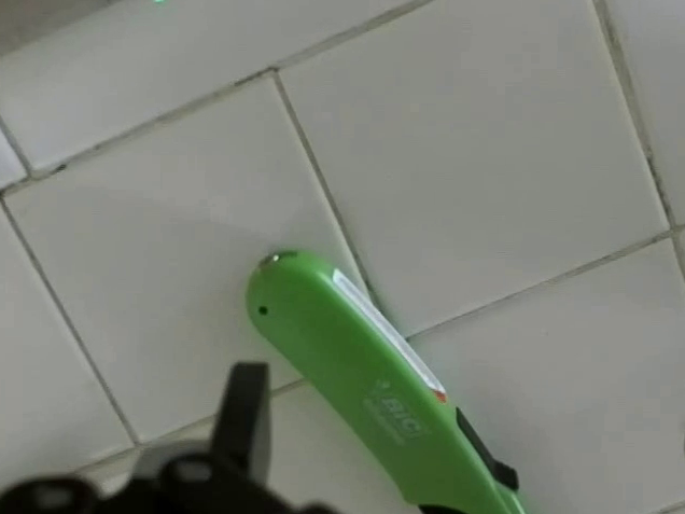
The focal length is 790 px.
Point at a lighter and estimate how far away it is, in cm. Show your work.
Pixel: (354, 377)
Edge pixels: (365, 447), (440, 382)
Span in the image = √((440 − 365)² + (447 − 382)²) = 99 px
Actual span ≈ 3.7 cm
Distance from the camera = focal length × actual span / span in the image = 790 × 3.7 / 99 = 29.5 cm
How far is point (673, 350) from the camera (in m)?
0.310
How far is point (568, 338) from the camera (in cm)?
30.8
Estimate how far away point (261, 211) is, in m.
0.292
